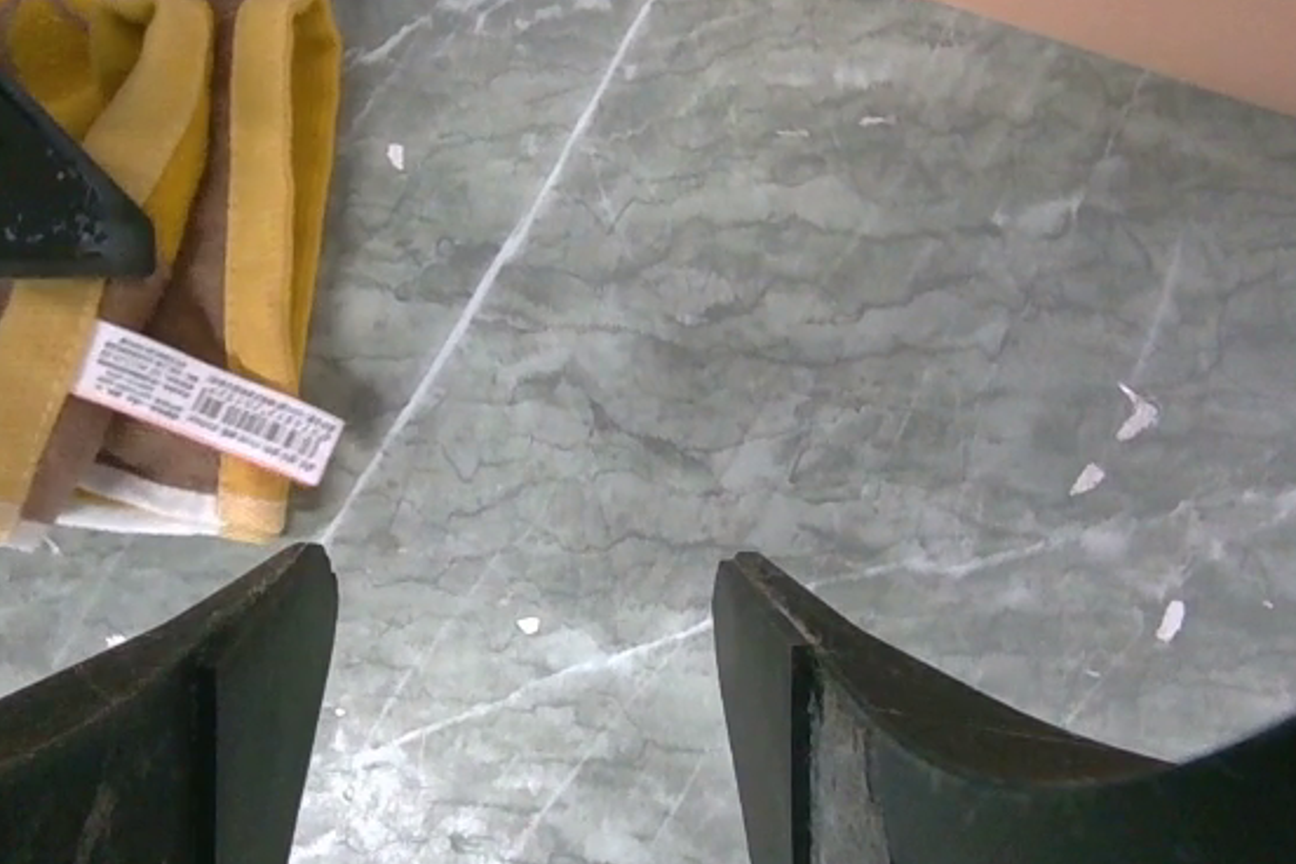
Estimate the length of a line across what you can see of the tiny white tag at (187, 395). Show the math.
Physical size ≈ 5.3 cm
Edges: (87, 357), (332, 452)
Apparent size = √((332 - 87)² + (452 - 357)²) = 263 px
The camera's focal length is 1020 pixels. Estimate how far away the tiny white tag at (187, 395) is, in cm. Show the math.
Distance from the camera = focal length · physical size / apparent size = 1020 · 5.3 / 263 = 20.6 cm
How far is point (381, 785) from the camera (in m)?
0.23
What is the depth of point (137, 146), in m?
0.21
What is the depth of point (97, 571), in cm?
23.9
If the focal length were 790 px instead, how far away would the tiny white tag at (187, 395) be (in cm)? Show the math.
Distance from the camera = focal length · physical size / apparent size = 790 · 5.3 / 263 = 15.9 cm
